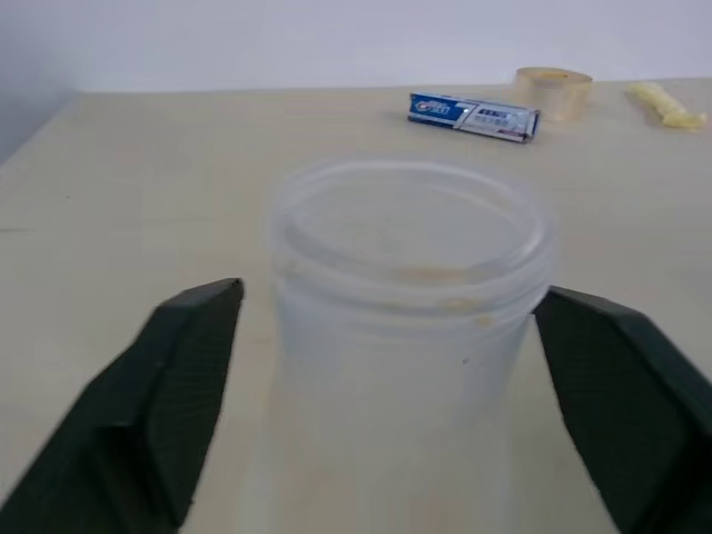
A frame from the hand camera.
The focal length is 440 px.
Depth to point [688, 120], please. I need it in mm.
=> Depth: 487 mm.
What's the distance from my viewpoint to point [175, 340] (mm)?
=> Depth: 66 mm.
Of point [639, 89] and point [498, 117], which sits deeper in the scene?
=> Point [639, 89], by depth.
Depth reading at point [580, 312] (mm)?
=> Approximately 82 mm.
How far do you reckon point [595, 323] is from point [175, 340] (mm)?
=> That's roughly 70 mm.
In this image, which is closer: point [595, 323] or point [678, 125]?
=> Point [595, 323] is in front.
